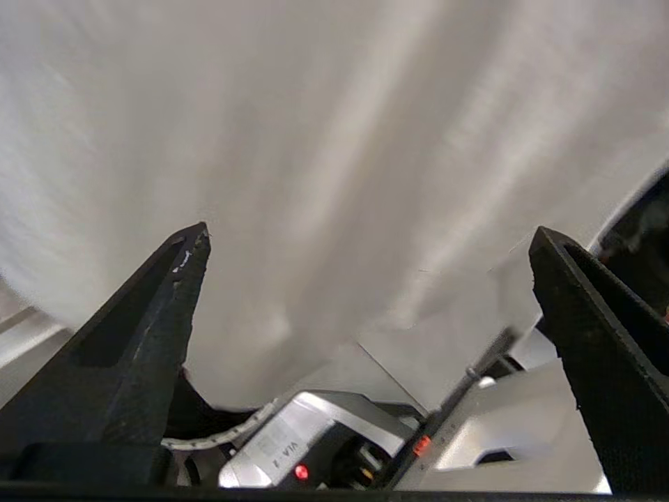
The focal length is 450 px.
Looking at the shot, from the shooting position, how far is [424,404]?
1.186m

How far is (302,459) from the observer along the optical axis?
876mm

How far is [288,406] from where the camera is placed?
912 mm

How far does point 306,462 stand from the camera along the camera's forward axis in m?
0.875
